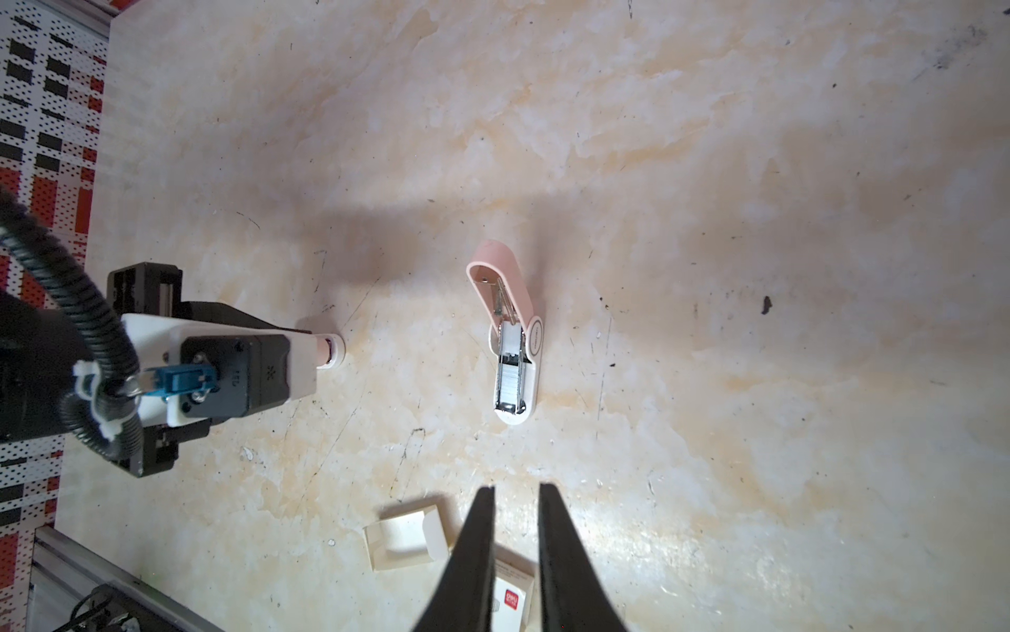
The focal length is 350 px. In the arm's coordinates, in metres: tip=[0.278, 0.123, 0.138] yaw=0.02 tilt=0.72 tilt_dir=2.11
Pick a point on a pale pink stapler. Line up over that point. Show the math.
Pale pink stapler: pixel (521, 347)
Where the gripper would land: (508, 510)
Offset right in the picture ≈ -0.039 m (as if seen from straight overhead; perspective puts the point's pixel right of the landing spot)
Offset up in the picture ≈ 0.045 m
Picture right, in the arm's axes = (cos(yaw), sin(yaw)) = (cos(0.02), sin(0.02)) = (1.000, 0.020)
Picture up, in the arm's axes = (-sin(yaw), cos(yaw)) = (-0.020, 1.000)
Move = offset right · picture right + offset up · picture up = -0.039 · (1.000, 0.020) + 0.045 · (-0.020, 1.000) = (-0.040, 0.044) m
Target = tip + move = (0.278, 0.123) + (-0.040, 0.044) = (0.238, 0.167) m
Length of the move = √((-0.040)² + 0.044²) = 0.059 m
Lined up to begin with (within 0.02 m)? 0.059 ≥ 0.02, so no
